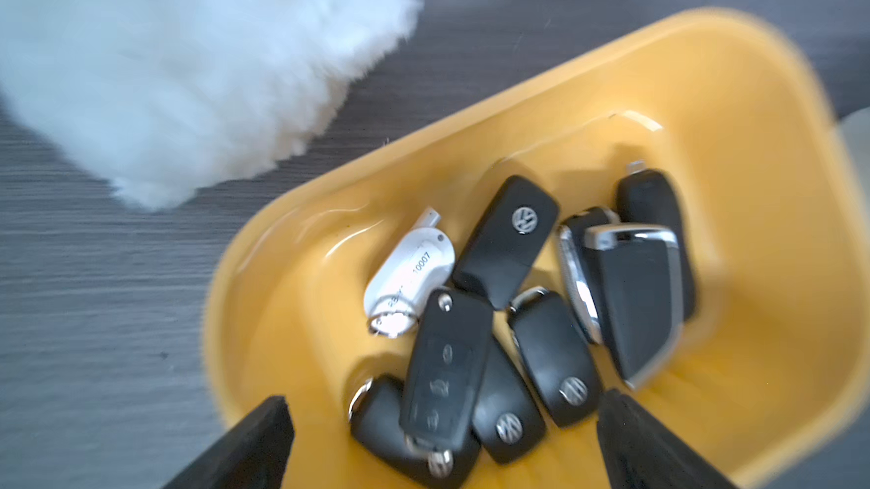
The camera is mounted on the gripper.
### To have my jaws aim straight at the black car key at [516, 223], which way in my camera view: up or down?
up

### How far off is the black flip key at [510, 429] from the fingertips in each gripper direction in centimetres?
right by 3.3 cm, down by 6.4 cm, forward by 3.9 cm

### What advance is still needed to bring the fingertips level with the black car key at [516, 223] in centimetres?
7.9 cm

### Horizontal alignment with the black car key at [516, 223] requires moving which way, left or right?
right

